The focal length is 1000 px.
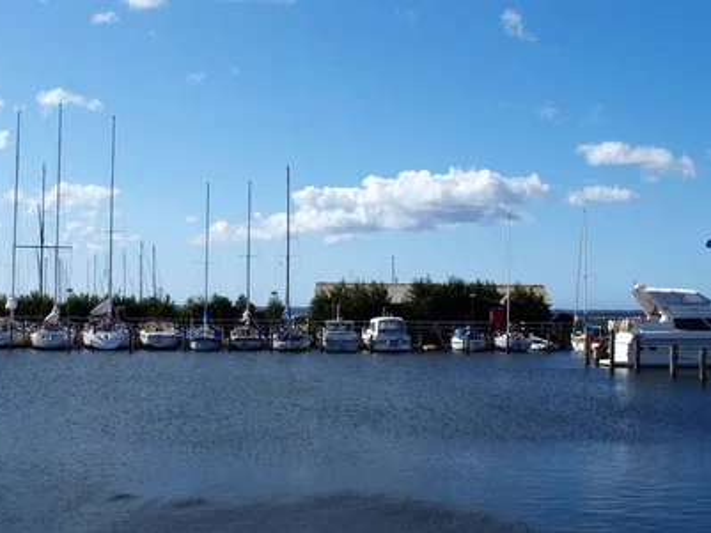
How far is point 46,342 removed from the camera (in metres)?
72.8

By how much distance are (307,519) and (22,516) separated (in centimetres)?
600

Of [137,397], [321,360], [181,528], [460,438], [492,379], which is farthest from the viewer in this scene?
[321,360]

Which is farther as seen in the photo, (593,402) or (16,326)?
(16,326)

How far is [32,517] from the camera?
20.5 meters

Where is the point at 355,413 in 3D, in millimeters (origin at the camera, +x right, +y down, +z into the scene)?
(-7, 5623, 38139)

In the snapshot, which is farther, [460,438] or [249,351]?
[249,351]

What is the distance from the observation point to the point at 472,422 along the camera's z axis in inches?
1412

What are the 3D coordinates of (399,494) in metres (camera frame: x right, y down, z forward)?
(1.02, 5.30, 23.19)

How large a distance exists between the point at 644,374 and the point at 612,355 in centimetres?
347

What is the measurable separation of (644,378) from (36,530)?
41245 mm

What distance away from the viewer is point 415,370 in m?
60.6

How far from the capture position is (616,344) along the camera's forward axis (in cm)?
6049

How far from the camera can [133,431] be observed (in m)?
32.6

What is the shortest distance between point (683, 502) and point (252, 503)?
973 centimetres

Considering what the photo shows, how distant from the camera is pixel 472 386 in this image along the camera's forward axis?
164 ft

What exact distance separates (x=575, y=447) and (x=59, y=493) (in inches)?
612

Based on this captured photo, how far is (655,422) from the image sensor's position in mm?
36478

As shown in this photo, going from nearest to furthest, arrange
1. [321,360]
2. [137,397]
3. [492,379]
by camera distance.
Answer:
1. [137,397]
2. [492,379]
3. [321,360]

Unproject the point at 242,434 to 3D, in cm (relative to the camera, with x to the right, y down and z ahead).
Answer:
(-366, 543, 3202)

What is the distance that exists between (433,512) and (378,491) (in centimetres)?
235

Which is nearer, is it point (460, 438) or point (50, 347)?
point (460, 438)

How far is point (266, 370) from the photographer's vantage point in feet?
192
